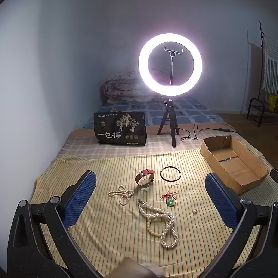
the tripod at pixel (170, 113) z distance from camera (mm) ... 545
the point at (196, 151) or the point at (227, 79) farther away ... point at (227, 79)
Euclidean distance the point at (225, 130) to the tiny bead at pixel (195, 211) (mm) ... 552
